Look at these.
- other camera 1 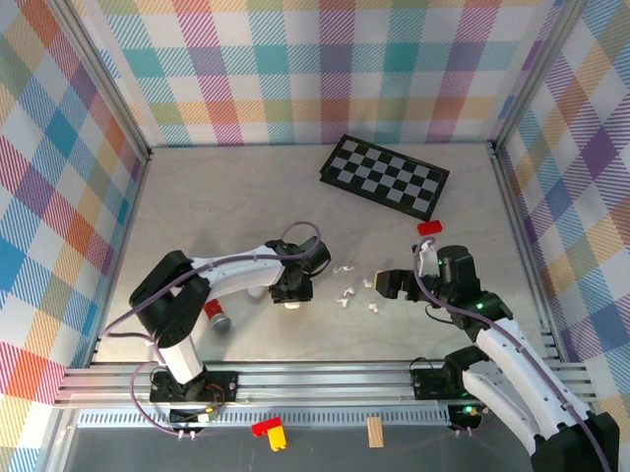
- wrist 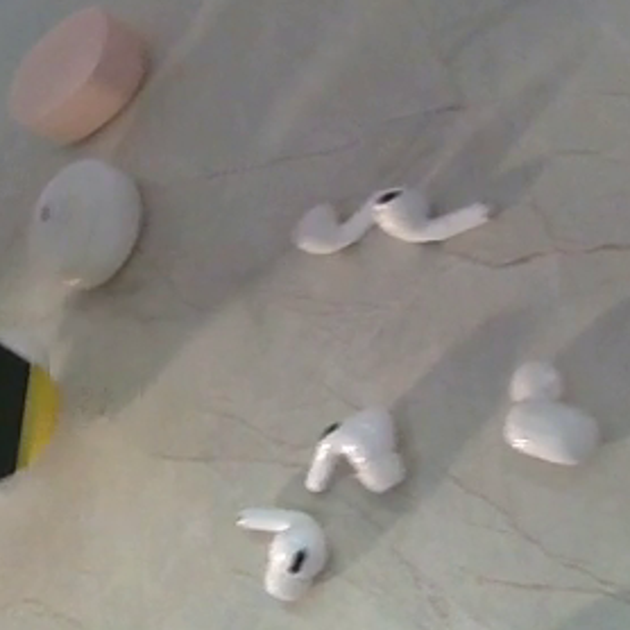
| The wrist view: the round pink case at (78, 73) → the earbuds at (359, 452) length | 194mm. |
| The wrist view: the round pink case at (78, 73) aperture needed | 57mm. |
